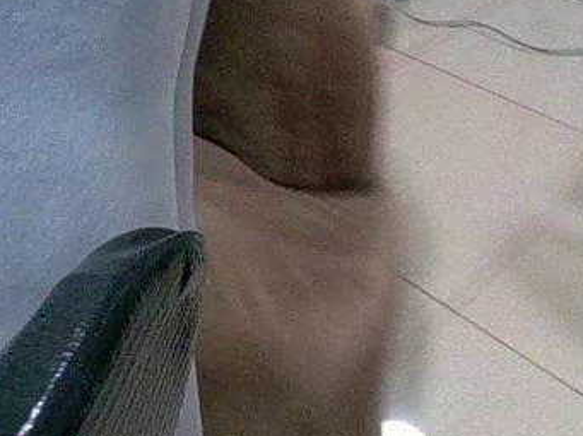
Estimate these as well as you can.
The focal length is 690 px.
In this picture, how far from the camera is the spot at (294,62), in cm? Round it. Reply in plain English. The spot at (294,62) has a depth from the camera of 61 cm.
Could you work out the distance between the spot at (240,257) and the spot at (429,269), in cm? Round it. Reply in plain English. Measured in 3D, the distance from the spot at (240,257) to the spot at (429,269) is 49 cm.
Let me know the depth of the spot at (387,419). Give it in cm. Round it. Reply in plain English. Seen from the camera, the spot at (387,419) lies at a depth of 89 cm.
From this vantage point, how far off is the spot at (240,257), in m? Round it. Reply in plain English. The spot at (240,257) lies at roughly 0.61 m from the camera.
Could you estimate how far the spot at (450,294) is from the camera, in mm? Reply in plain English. Seen from the camera, the spot at (450,294) lies at a depth of 992 mm.
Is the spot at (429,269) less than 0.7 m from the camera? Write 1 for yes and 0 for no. 0
